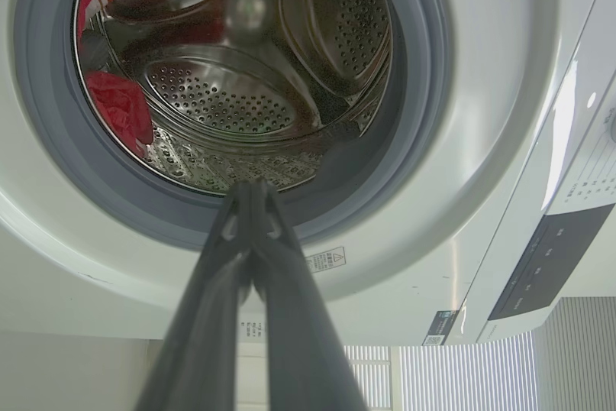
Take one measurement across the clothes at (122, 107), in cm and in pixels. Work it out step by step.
Real size ≈ 12.7 cm
Edges: (105, 72), (145, 151)
Size in the image = √((145 − 105)² + (151 − 72)²) = 89 px
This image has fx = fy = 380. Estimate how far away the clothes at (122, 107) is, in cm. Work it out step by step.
Distance = focal length × real size ÷ size in the image = 380 × 12.7 ÷ 89 = 54.2 cm
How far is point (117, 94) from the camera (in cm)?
53.2
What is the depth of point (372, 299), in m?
0.399
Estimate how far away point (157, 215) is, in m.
0.381
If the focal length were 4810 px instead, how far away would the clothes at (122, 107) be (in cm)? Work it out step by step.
Distance = focal length × real size ÷ size in the image = 4810 × 12.7 ÷ 89 = 686.4 cm
